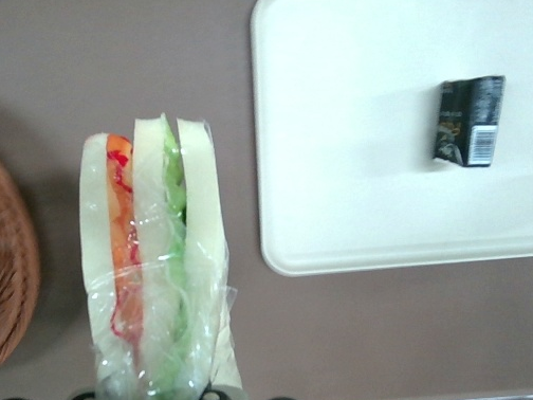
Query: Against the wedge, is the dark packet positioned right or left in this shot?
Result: right
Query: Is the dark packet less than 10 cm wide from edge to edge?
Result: yes
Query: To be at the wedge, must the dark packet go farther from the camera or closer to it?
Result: closer
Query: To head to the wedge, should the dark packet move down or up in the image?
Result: down
